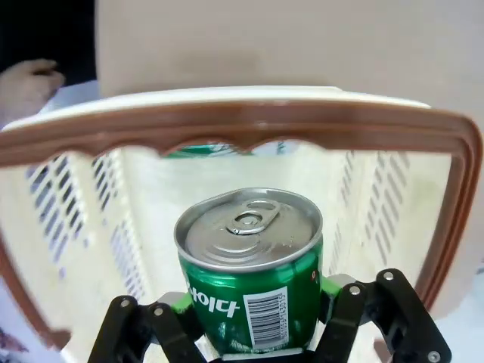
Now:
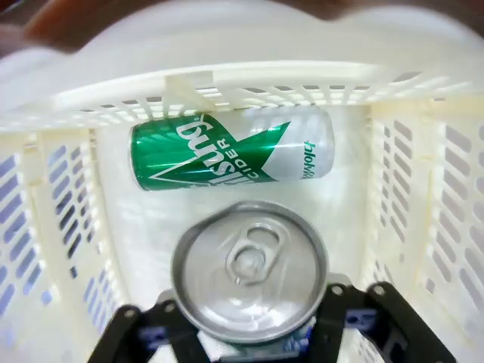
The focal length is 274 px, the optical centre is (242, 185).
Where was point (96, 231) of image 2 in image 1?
[120, 188]
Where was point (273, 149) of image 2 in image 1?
hidden
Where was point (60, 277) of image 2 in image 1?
[96, 226]
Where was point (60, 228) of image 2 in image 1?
[96, 189]
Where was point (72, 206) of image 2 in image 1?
[104, 172]
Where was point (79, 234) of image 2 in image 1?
[108, 192]
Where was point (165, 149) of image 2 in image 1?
hidden
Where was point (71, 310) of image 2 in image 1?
[102, 251]
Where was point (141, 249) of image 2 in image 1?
[154, 203]
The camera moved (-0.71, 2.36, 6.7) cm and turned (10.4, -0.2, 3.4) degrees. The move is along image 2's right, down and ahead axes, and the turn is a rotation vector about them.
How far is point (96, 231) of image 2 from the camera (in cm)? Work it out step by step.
Match in image 1: (120, 188)
Lens distortion: too large to triangulate
Estimated depth ≈ 21.2 cm
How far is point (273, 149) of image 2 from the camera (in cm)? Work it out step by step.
Match in image 1: hidden, so can't triangulate
Estimated depth ≈ 16.7 cm
